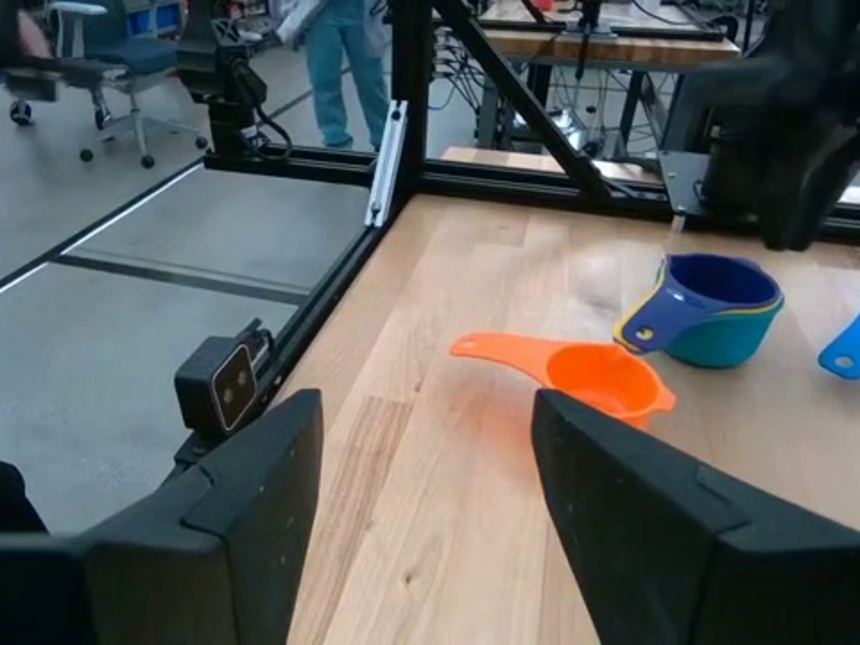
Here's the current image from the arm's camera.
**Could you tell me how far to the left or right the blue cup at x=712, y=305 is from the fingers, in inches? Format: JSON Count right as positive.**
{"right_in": 8.5}

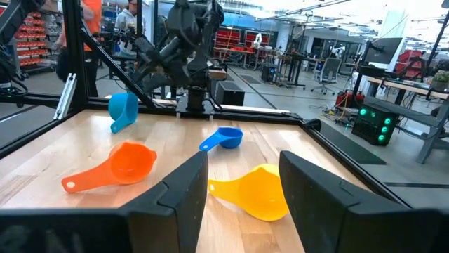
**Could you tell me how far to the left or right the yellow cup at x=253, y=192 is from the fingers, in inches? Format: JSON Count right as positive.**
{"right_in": 1.4}

